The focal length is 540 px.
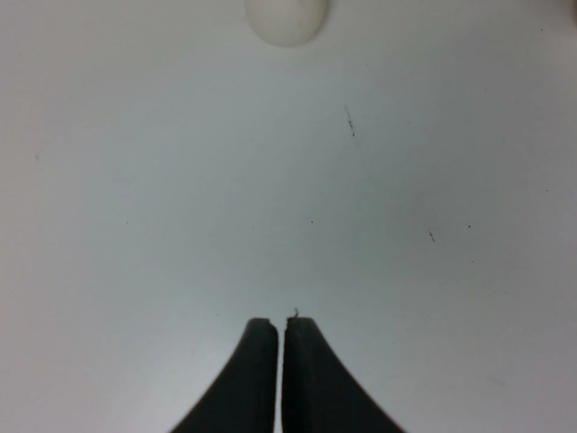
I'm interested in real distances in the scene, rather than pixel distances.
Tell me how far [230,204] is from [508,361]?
0.158 metres

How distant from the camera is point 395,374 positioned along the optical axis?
0.270m

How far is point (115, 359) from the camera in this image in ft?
0.901

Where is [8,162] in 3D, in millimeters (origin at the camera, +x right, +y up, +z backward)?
(-151, 29, -289)

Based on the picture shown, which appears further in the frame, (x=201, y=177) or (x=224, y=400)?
(x=201, y=177)

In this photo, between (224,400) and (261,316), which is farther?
(261,316)

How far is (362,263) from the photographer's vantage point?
277mm

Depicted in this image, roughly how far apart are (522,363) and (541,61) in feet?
0.503

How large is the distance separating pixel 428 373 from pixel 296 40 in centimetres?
18.1

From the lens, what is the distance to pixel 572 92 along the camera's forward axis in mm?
284

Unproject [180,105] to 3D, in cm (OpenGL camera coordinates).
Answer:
(-5.8, 6.0, -29.0)

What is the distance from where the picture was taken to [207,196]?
283 mm

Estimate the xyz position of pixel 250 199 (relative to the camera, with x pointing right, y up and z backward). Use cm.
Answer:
(-2.0, 0.9, -28.3)

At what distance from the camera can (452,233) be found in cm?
27.8

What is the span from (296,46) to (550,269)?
172 millimetres

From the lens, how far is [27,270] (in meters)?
0.281

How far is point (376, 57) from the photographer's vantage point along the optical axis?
29.0cm

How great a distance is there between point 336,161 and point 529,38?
11.8 centimetres

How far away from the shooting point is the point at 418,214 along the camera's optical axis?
0.916 feet

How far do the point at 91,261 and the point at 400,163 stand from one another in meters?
0.169
